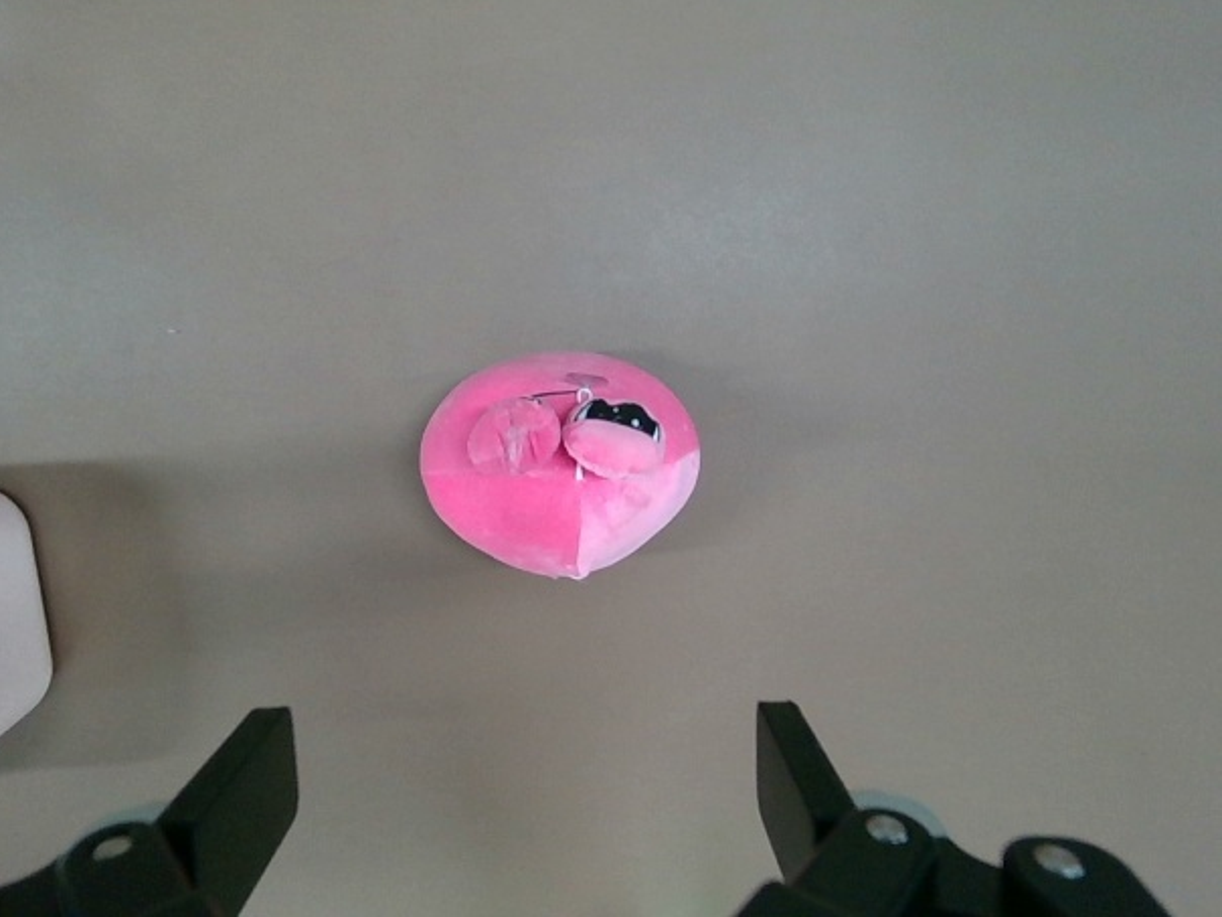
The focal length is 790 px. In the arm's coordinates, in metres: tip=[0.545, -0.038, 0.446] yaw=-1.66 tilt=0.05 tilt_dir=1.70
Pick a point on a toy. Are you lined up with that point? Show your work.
Toy: at (561, 464)
Spot straight below the gripper: (578, 475)
Offset right in the picture ≈ -0.010 m
Offset up in the picture ≈ 0.006 m
Picture right, in the arm's axes = (cos(yaw), sin(yaw)) = (cos(-1.66), sin(-1.66)) = (-0.089, -0.996)
Picture up, in the arm's axes = (-sin(yaw), cos(yaw)) = (0.996, -0.089)
Move = offset right * picture right + offset up * picture up = -0.010 * (-0.089, -0.996) + 0.006 * (0.996, -0.089) = (0.007, 0.009) m
New position = tip + move = (0.545, -0.038) + (0.007, 0.009) = (0.552, -0.029) m
Length of the move = sqrt(0.007^2 + 0.009^2) = 0.011 m
Lined up (within 0.02 m)? 0.011 < 0.02, so yes
